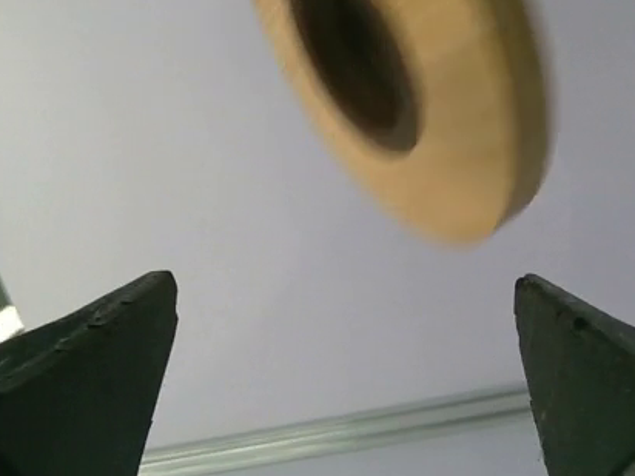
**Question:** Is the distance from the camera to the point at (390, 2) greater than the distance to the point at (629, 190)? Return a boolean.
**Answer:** False

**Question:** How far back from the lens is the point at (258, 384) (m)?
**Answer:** Approximately 0.747 m.

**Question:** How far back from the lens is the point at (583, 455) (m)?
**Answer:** Looks like 0.105 m.

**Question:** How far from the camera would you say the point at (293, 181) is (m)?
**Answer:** Roughly 0.645 m.

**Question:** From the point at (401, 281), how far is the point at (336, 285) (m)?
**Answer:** 0.073 m or so.

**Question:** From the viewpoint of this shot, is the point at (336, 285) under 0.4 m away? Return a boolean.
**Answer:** False

